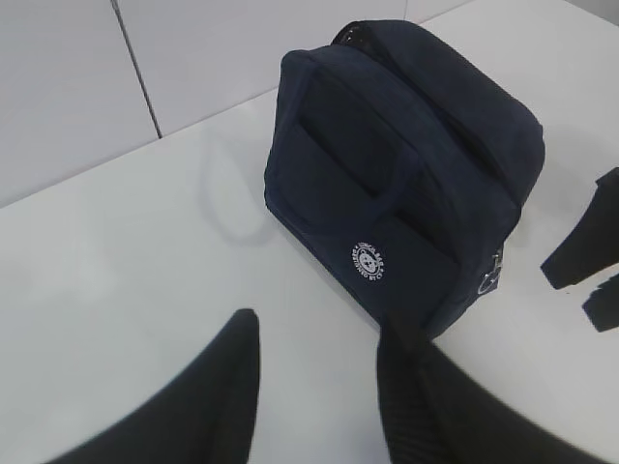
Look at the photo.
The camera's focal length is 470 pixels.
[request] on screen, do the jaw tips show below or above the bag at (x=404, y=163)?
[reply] below
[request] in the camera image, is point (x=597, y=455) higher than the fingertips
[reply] no
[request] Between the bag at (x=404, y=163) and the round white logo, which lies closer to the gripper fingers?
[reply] bag
